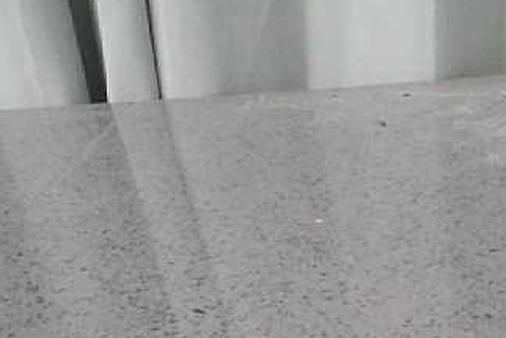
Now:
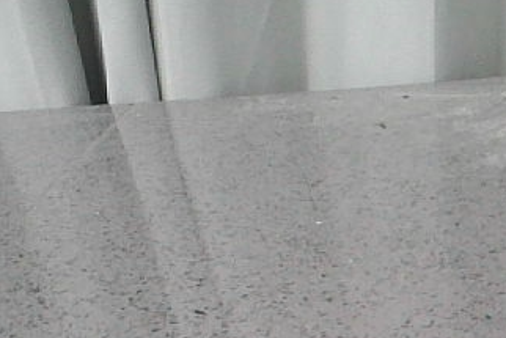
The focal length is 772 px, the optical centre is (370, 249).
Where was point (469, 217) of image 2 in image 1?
[469, 216]
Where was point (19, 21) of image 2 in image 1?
[18, 19]
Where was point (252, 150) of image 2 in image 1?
[252, 148]
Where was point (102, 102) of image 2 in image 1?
[102, 101]
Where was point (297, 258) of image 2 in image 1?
[297, 257]
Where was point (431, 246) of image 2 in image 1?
[431, 244]
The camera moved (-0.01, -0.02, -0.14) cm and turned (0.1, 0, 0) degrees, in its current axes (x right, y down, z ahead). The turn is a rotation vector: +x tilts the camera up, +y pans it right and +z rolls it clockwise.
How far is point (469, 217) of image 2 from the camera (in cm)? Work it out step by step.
In image 1: (469, 216)
Lens distortion: small
With the camera's turn undone = (469, 216) rotated by (-0.1, 0, 0) degrees = (469, 217)
Shift in x = 469 − 469 = 0 px, too small to triangulate
Depth ≈ 39.5 cm
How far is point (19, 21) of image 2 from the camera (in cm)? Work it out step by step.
In image 1: (18, 19)
Lens distortion: small
With the camera's turn undone = (18, 19) rotated by (-0.1, 0, 0) degrees = (18, 20)
Shift in x = 18 − 19 = -1 px, too small to triangulate
Depth ≈ 61.8 cm
